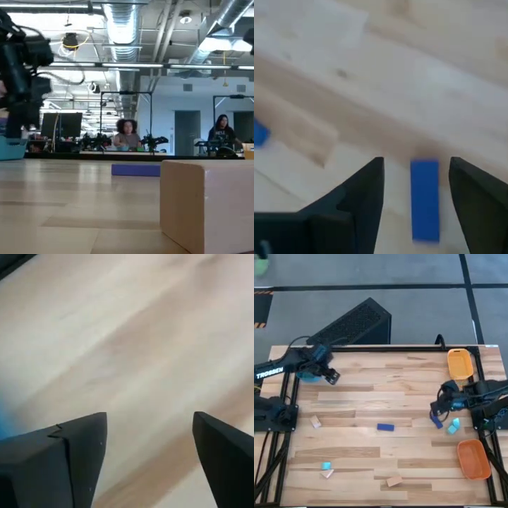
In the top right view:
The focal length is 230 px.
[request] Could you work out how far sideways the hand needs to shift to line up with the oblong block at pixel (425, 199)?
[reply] 0.6 in right.
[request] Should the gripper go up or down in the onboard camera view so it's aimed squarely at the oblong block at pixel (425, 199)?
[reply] Down.
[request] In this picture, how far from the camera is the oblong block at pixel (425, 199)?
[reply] 8.2 in.
